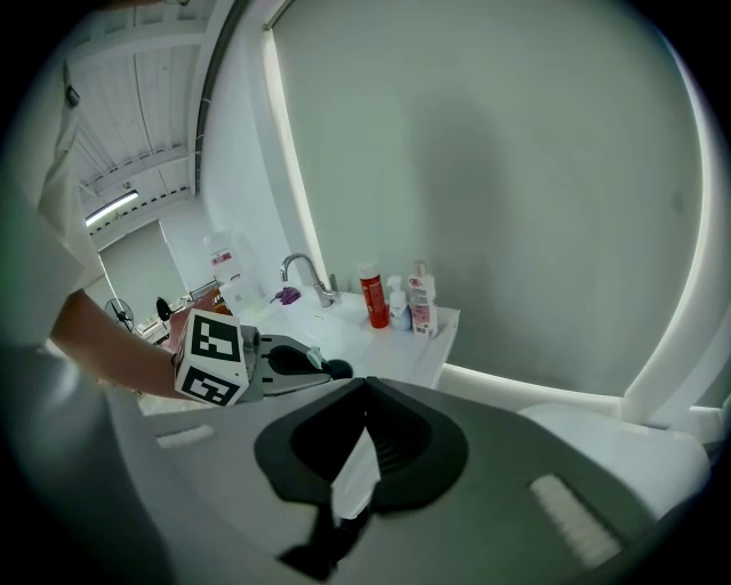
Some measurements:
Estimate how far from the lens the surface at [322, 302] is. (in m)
The camera is 0.732m from the surface at [322, 302].
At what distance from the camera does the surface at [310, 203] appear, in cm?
The camera is 82.6cm from the surface at [310, 203].
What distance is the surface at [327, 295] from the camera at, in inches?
Around 28.3in.
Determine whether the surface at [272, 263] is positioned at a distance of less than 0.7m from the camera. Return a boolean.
false
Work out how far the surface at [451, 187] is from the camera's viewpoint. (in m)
Its depth is about 0.423m.
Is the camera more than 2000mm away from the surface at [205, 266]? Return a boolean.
true
